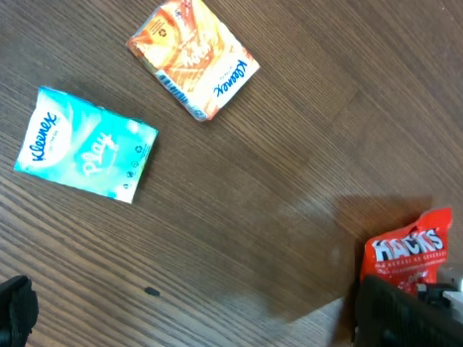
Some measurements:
Q: For a grab at the centre of this view, which way would the grab be too far relative to the Kleenex pack, right or left?
A: right
Q: If the hand sits mid-frame, which side of it, right or left, has less room to spare because of the Kleenex pack?
A: left
